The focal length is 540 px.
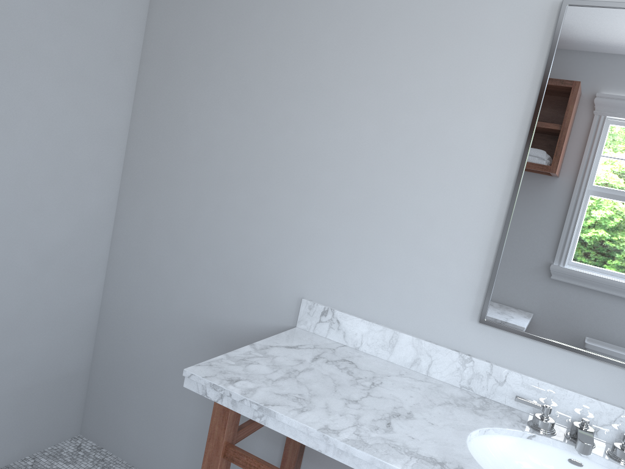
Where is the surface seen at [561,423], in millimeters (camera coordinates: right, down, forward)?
(729, 553, 1586)

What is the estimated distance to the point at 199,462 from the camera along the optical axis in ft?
7.31

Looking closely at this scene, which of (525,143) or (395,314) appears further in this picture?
(395,314)

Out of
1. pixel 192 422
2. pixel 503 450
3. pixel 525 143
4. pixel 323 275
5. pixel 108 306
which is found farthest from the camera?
pixel 108 306

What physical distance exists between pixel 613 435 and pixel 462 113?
103 cm

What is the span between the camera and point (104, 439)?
2478 mm

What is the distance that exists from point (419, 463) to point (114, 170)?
1.76 meters

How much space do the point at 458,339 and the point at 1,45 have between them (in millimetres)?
1784

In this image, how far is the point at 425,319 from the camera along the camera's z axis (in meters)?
1.78

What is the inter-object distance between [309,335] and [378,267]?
0.35 metres

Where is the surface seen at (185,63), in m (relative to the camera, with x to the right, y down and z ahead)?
(-0.52, -0.70, 2.21)

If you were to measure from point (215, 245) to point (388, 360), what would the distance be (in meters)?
0.82

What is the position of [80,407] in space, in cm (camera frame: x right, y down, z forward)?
(-108, 80, 251)

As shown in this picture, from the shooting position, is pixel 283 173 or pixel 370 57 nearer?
pixel 370 57

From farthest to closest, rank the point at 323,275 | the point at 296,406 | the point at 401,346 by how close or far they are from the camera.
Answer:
the point at 323,275, the point at 401,346, the point at 296,406

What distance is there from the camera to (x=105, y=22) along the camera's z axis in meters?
2.13

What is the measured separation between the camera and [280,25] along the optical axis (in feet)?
6.56

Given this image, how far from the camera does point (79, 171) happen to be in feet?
7.18

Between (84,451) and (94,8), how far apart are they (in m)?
1.88

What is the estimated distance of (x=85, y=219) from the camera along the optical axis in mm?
2272

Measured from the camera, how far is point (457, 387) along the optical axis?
1720 millimetres

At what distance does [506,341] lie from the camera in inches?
65.7
